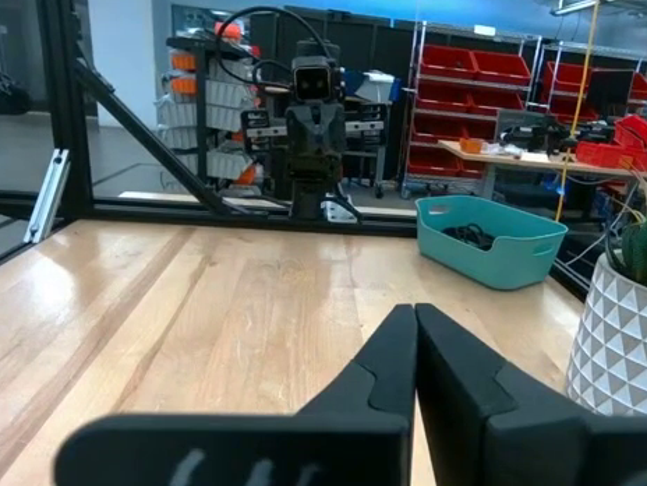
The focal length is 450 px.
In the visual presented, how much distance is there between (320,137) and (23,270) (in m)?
0.37

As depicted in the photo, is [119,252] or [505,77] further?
[505,77]

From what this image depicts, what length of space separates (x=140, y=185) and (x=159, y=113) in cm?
109.3

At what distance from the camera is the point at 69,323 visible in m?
0.44

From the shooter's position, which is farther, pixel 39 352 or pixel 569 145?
pixel 569 145

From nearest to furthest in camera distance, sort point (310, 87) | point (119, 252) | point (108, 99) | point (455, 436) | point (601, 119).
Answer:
point (455, 436)
point (310, 87)
point (119, 252)
point (108, 99)
point (601, 119)

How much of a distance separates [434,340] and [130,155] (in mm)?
5038

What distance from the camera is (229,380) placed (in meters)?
0.37

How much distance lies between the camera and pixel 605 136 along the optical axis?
2773 millimetres

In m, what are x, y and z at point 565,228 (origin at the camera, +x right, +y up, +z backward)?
(0.328, 0.020, -0.579)

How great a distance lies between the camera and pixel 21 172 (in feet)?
11.90

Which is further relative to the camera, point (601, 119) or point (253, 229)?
point (601, 119)

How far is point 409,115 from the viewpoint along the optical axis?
4227mm

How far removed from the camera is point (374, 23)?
3.93m

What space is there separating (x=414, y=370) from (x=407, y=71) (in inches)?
171.27

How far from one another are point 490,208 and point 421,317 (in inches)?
25.56

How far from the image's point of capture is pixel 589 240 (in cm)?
303.8

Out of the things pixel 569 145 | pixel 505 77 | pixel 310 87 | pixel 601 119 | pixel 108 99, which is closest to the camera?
pixel 310 87

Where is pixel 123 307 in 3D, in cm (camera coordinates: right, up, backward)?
(-19.8, -6.5, -47.0)

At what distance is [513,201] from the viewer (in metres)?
3.20

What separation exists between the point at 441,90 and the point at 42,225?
4034mm

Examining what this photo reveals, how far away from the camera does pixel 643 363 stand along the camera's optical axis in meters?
0.29

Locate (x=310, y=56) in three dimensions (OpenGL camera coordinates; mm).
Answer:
(-16, 245, -597)
